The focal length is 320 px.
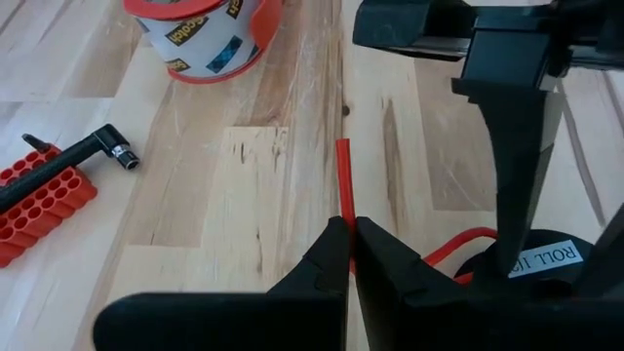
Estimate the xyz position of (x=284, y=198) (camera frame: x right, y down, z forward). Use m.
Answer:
(-0.018, 0.012, 0.187)

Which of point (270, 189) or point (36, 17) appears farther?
point (36, 17)

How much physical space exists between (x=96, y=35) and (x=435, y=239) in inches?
12.16

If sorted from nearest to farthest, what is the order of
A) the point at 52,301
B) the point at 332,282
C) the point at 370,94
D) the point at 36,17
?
the point at 332,282 → the point at 52,301 → the point at 370,94 → the point at 36,17

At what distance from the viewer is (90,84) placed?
239mm

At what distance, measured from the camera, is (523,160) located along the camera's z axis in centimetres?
11.0

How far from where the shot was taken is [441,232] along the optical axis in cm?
17.3

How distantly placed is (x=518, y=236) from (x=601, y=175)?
0.365ft

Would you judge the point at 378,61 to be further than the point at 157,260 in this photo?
Yes

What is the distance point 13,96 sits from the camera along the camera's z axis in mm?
237

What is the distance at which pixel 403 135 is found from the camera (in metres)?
0.204

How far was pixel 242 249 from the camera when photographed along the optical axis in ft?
0.573

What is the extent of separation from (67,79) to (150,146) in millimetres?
105

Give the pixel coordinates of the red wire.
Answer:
[343,179]

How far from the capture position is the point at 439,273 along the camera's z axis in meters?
0.065

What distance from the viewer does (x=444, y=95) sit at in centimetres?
21.7

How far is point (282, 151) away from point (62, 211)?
133mm

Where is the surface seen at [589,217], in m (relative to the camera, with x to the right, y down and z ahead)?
(0.152, 0.022, 0.172)
